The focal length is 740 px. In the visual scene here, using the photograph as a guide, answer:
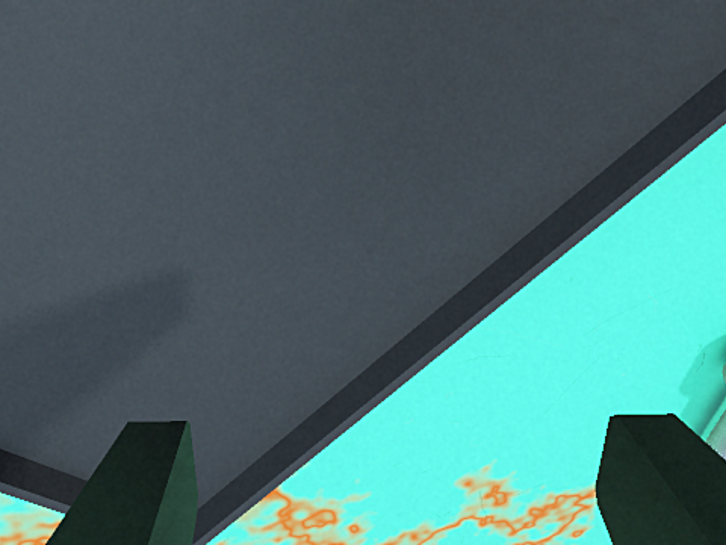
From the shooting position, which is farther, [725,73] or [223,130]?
[725,73]

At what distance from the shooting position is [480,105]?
210 millimetres

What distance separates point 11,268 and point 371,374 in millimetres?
122

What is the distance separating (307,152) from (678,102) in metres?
0.114

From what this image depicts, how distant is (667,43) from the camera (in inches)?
8.41

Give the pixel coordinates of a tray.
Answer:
(236,209)

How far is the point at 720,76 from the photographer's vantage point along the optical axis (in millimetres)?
224

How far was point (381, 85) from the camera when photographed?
7.79 inches

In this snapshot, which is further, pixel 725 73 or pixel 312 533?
pixel 312 533

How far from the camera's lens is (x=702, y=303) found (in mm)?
294

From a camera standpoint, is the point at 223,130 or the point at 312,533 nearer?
the point at 223,130

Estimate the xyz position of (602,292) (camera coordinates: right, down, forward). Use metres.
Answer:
(0.088, 0.007, 0.276)

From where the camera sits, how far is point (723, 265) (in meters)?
0.284

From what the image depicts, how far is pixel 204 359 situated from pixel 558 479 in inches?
7.45

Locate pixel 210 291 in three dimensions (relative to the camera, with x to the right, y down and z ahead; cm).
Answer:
(-4.7, 0.6, 22.5)

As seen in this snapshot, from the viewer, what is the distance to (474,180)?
22.5 centimetres

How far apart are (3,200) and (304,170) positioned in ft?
0.263

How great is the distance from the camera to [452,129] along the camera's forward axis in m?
0.212
